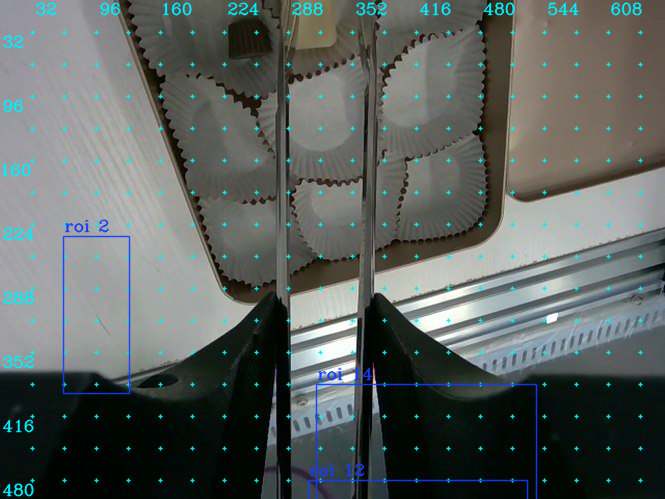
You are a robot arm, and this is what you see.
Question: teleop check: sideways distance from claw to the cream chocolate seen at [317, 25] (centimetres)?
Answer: left: 0.4

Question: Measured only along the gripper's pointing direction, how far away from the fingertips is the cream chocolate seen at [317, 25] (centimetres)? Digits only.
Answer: 14.8

